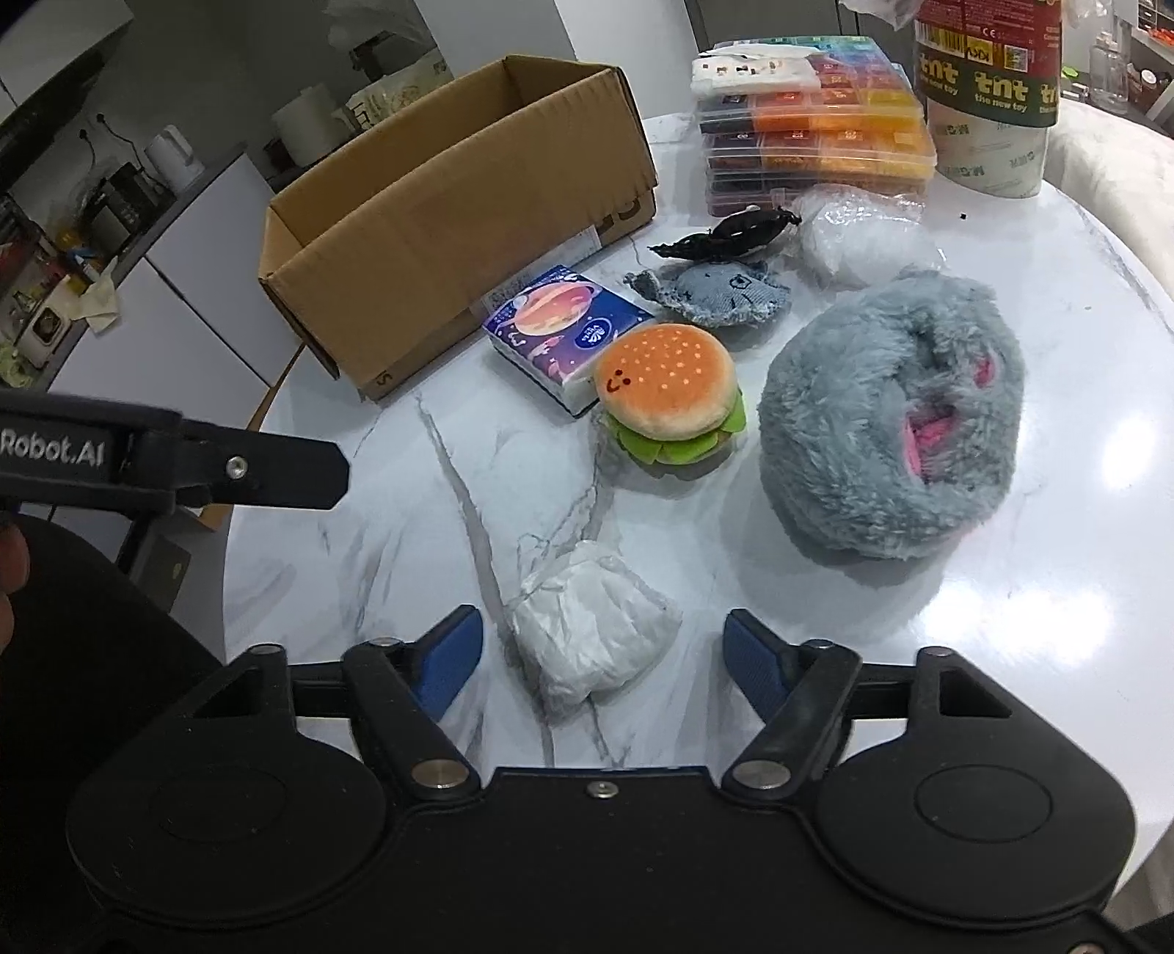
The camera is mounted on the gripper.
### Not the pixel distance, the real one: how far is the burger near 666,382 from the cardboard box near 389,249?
14.5 cm

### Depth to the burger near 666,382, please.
18.2 cm

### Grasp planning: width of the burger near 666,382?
4.7 cm

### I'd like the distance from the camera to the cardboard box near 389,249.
22.0 cm

